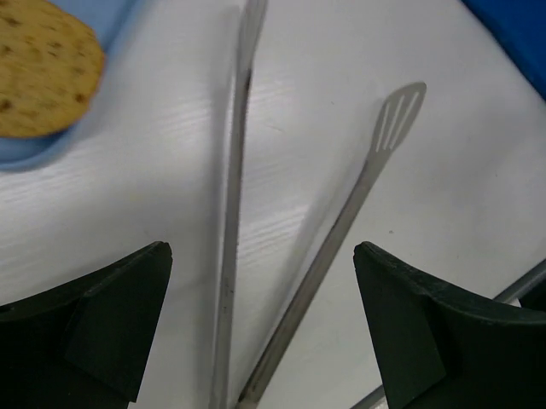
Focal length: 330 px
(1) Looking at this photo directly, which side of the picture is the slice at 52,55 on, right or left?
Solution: left
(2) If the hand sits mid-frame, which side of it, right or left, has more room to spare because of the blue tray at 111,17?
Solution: right
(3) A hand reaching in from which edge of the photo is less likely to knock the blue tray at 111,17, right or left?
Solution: right
